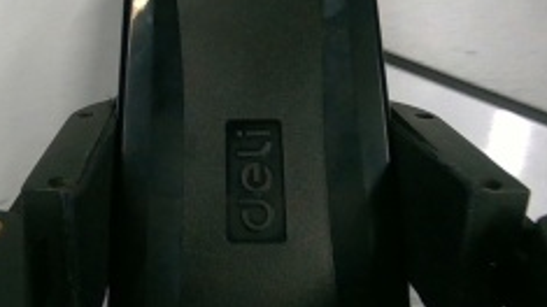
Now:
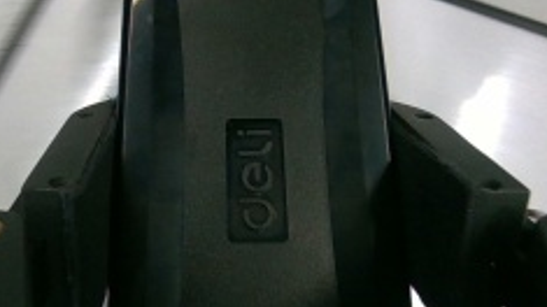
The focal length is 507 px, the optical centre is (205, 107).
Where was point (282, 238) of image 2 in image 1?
moved
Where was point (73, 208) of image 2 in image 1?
on the gripper
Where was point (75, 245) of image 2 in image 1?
on the gripper
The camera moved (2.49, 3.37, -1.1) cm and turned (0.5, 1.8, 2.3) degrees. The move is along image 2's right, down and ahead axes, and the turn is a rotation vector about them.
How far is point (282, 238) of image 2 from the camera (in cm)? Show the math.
Same point in image 1: it moved, so can't triangulate
Depth by eye ≈ 7.7 cm
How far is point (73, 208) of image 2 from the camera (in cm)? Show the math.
Same point in image 1: it moves with the camera, so can't triangulate
Depth by eye ≈ 6.5 cm
